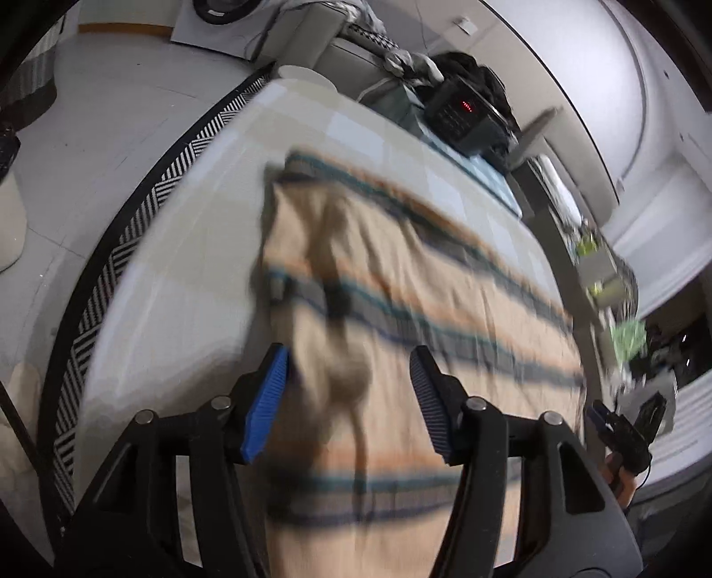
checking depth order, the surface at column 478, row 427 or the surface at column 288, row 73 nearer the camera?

surface at column 478, row 427

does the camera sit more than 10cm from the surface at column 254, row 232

Yep.

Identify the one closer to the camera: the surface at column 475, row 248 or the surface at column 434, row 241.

surface at column 434, row 241

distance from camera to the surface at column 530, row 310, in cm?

35.1

